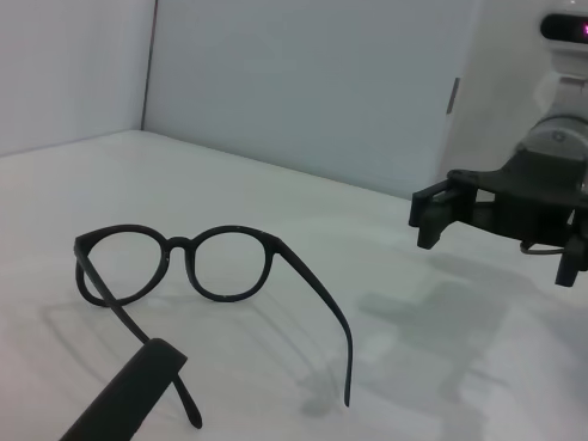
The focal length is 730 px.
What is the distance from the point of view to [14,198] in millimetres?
641

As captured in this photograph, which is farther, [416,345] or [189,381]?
[416,345]

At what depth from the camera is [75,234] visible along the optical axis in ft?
1.930

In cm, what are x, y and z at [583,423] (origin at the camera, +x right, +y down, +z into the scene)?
(17.7, 12.5, 45.2)

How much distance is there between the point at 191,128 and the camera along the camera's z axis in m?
0.981

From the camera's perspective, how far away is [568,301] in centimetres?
66.5

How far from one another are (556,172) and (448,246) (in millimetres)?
320

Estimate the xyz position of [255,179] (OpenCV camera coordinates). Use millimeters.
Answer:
(-47, -49, 870)

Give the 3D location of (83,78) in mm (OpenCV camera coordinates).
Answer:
(-240, -162, 828)

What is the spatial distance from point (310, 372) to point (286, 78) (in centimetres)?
55.4

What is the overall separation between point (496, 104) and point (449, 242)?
1.013 m

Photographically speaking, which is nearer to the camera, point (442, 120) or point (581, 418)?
point (581, 418)

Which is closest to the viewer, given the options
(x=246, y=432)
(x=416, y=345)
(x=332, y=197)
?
(x=246, y=432)

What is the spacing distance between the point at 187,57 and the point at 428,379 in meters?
0.623

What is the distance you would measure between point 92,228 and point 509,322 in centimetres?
35.0

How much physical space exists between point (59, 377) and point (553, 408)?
30.1cm

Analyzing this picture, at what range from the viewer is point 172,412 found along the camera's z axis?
376mm

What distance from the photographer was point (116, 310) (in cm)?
40.0

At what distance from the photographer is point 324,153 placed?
3.091ft

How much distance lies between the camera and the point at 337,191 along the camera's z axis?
0.891m

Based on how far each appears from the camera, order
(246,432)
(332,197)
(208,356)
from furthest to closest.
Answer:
(332,197)
(208,356)
(246,432)

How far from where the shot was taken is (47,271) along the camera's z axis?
0.510 metres
